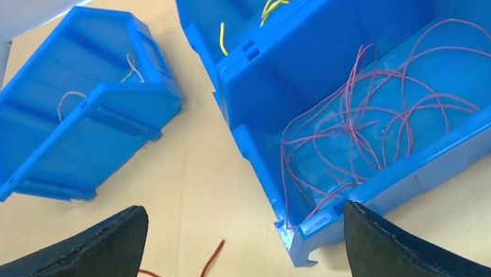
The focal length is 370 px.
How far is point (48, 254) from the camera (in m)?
0.092
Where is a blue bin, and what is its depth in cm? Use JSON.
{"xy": [48, 152], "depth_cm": 40.4}
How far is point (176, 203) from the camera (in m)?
0.434
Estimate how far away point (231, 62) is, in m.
0.293
